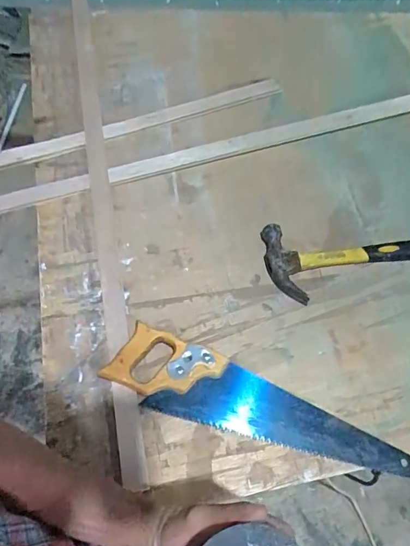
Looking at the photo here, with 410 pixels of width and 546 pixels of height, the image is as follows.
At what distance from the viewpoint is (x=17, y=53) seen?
7.344 feet

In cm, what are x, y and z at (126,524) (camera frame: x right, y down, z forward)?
(-6.7, 21.7, 36.2)

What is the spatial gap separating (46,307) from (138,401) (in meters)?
0.207

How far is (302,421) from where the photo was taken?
0.550 m

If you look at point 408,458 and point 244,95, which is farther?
point 244,95

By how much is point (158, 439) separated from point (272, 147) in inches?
20.27

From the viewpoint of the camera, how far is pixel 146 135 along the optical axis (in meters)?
0.786

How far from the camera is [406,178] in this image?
2.401 ft

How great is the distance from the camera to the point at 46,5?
1086mm

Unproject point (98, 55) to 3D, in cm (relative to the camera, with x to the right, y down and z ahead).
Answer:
(-20.4, -41.6, 86.7)

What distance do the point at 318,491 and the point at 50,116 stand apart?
117.3 centimetres

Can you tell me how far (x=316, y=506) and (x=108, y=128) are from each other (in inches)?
44.39

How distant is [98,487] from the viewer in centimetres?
37.8

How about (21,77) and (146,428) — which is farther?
(21,77)

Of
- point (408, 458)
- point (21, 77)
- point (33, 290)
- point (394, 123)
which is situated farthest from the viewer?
point (21, 77)

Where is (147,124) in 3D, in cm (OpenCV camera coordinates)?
(-10.3, -26.4, 80.0)

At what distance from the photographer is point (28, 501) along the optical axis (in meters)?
0.359

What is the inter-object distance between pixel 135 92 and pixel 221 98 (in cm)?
16.3

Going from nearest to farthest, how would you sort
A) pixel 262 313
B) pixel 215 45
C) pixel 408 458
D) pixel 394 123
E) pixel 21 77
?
pixel 408 458 → pixel 262 313 → pixel 394 123 → pixel 215 45 → pixel 21 77

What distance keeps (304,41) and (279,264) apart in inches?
16.51

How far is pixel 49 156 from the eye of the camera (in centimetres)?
78.0

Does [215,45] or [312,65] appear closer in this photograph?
[312,65]

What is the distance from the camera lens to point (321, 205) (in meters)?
0.712
